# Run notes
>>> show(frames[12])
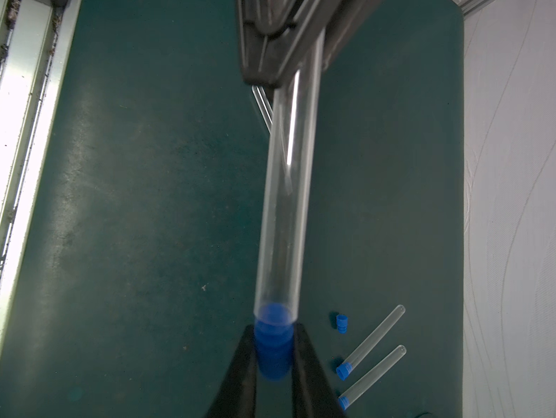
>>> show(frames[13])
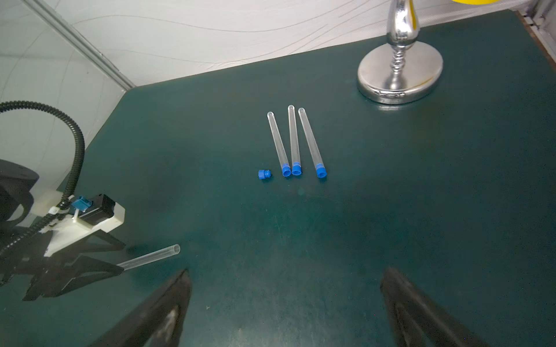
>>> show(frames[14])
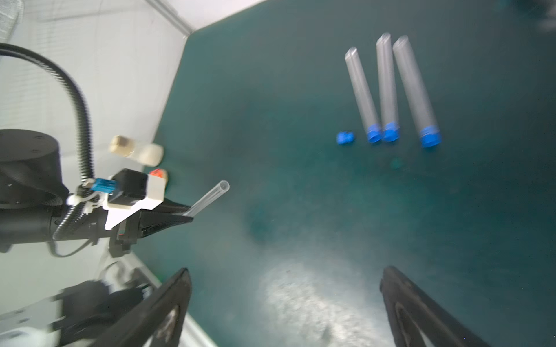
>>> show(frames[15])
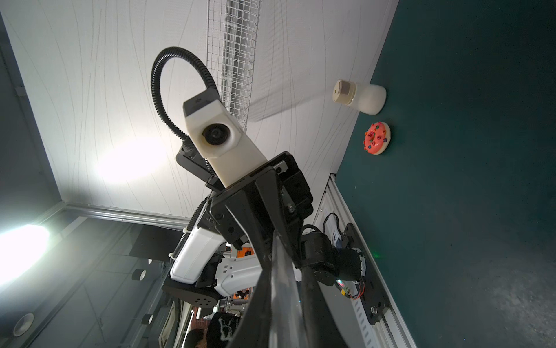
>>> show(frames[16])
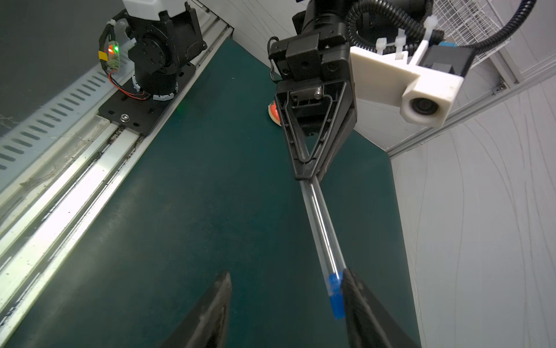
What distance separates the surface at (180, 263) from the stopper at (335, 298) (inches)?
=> 10.4 in
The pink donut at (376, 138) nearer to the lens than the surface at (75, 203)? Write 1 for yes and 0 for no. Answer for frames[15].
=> 1
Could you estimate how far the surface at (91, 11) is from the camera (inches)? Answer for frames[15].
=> 18.3 in
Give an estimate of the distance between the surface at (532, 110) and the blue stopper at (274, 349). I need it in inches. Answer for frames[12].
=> 27.5 in
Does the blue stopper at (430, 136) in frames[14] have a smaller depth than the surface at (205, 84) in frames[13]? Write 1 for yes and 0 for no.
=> 1
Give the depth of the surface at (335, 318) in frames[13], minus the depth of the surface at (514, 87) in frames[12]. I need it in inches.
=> -11.3 in
